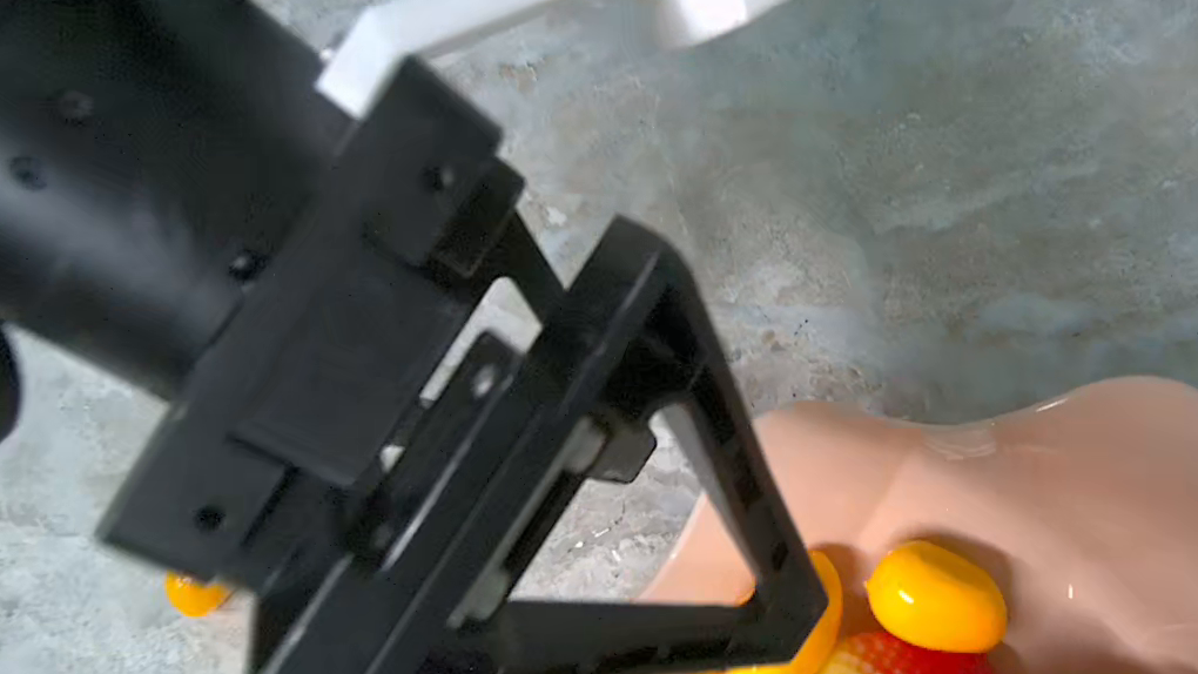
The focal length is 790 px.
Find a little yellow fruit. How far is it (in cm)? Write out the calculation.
Location: (934, 601)
Edges: (875, 569), (1003, 633)
Apparent span = √((1003 − 875)² + (633 − 569)²) = 143 px
Actual span ≈ 3.5 cm
Distance from the camera = focal length × actual span / apparent span = 790 × 3.5 / 143 = 19.3 cm
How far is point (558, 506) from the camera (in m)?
0.104
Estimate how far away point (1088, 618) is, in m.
0.217
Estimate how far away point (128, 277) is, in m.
0.097
